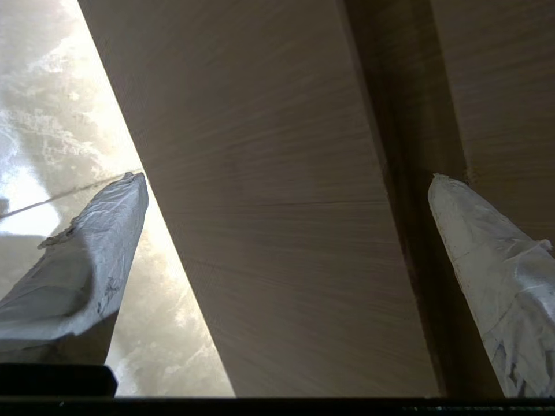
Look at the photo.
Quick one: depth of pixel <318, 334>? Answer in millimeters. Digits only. 234
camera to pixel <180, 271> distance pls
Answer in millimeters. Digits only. 590
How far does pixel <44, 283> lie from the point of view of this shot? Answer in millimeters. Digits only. 73
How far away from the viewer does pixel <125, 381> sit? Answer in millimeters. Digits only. 539
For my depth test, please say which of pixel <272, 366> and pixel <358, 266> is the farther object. pixel <272, 366>
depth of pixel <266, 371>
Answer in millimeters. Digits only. 319
